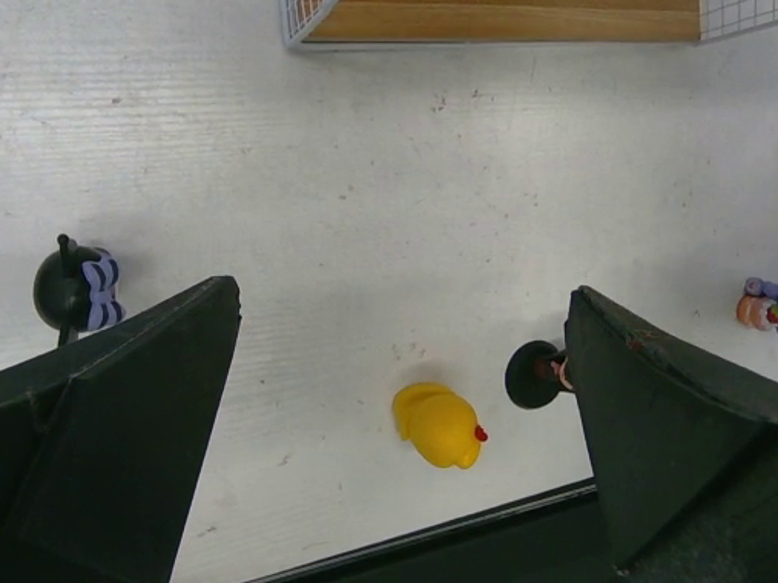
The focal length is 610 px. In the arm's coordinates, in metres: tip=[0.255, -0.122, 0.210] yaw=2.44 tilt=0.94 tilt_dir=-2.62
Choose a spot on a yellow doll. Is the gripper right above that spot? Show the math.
Yellow doll: pixel (439, 425)
Spot straight below the gripper: (264, 247)
Error right in the picture: about 0.088 m
Error up in the picture: about -0.097 m
Picture right, in the arm's axes = (cos(yaw), sin(yaw)) = (cos(2.44), sin(2.44)) = (-0.764, 0.645)
Picture up, in the arm's axes = (-sin(yaw), cos(yaw)) = (-0.645, -0.764)
Move = error right * picture right + error up * picture up = 0.088 * (-0.764, 0.645) + (-0.097) * (-0.645, -0.764) = (-0.005, 0.131) m
New position = tip + move = (0.255, -0.122) + (-0.005, 0.131) = (0.250, 0.009) m
Distance to move = sqrt((-0.005)^2 + 0.131^2) = 0.131 m
Lined up (within 0.02 m)? 0.131 >= 0.02, so no
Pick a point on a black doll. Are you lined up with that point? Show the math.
Black doll: pixel (531, 375)
Spot straight below the gripper: (264, 247)
Error right in the picture: about 0.176 m
Error up in the picture: about -0.089 m
Picture right, in the arm's axes = (cos(yaw), sin(yaw)) = (cos(2.44), sin(2.44)) = (-0.764, 0.645)
Picture up, in the arm's axes = (-sin(yaw), cos(yaw)) = (-0.645, -0.764)
Move = error right * picture right + error up * picture up = 0.176 * (-0.764, 0.645) + (-0.089) * (-0.645, -0.764) = (-0.077, 0.182) m
New position = tip + move = (0.255, -0.122) + (-0.077, 0.182) = (0.178, 0.060) m
Distance to move = sqrt((-0.077)^2 + 0.182^2) = 0.198 m
Lined up (within 0.02 m)? 0.198 >= 0.02, so no
